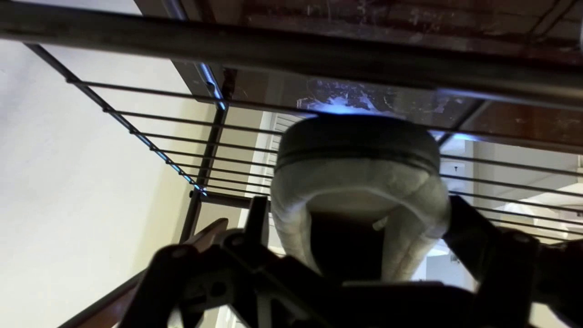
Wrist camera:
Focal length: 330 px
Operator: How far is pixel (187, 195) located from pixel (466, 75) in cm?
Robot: I get 115.8 cm.
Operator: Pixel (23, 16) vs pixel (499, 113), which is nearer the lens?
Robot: Closer: pixel (23, 16)
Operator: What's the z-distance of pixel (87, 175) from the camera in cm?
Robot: 66.7 cm.
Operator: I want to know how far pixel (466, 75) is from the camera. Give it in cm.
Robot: Its depth is about 11.1 cm.
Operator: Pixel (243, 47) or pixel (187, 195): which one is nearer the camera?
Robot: Pretty sure it's pixel (243, 47).
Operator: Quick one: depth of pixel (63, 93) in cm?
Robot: Somewhere near 57.4 cm.
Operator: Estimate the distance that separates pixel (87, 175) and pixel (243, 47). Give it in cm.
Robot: Estimated: 67.8 cm.
